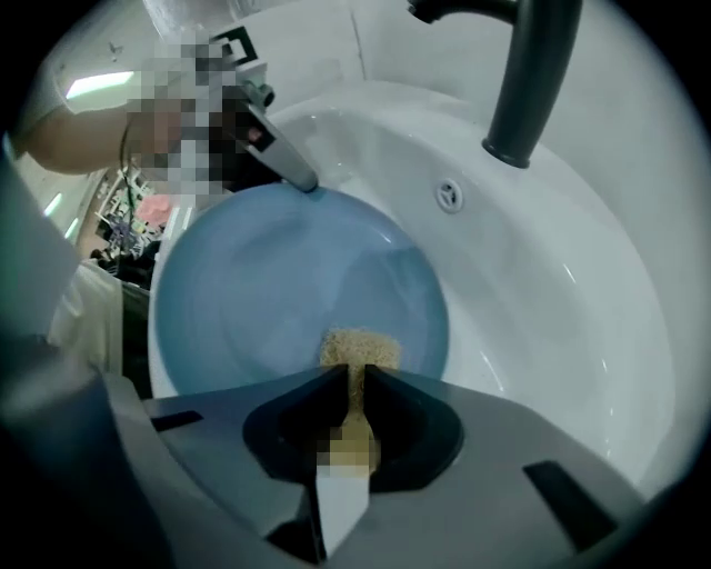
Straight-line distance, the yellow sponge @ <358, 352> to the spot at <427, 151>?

~0.184 meters

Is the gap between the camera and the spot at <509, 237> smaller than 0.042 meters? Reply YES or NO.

NO

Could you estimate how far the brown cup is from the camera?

No brown cup in view

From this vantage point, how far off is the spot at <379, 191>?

~0.221 meters

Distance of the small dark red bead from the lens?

No small dark red bead in view

